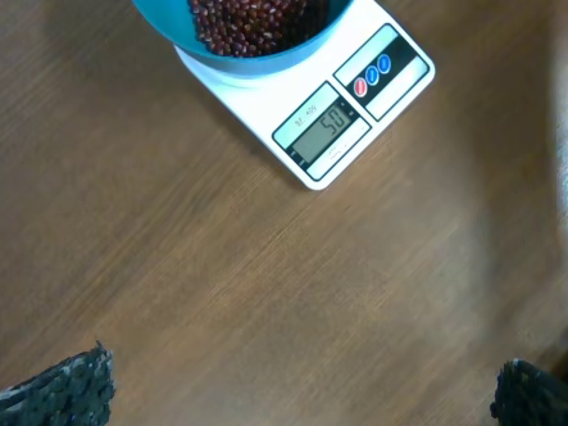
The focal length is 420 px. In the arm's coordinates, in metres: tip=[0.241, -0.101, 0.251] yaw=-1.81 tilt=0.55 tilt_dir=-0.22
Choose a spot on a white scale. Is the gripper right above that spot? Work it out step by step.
White scale: at (317, 108)
Where the gripper would land: (313, 300)
Offset right in the picture ≈ 0.003 m
Offset up in the picture ≈ 0.161 m
Picture right, in the arm's axes = (cos(yaw), sin(yaw)) = (cos(-1.81), sin(-1.81)) = (-0.237, -0.972)
Picture up, in the arm's axes = (-sin(yaw), cos(yaw)) = (0.972, -0.237)
Move = offset right × picture right + offset up × picture up = 0.003 × (-0.237, -0.972) + 0.161 × (0.972, -0.237) = (0.156, -0.041) m
Goal = tip + move = (0.241, -0.101) + (0.156, -0.041) = (0.397, -0.142) m
Distance to move = √(0.156² + (-0.041)²) = 0.161 m
Lined up (within 0.02 m)? 0.161 ≥ 0.02, so no
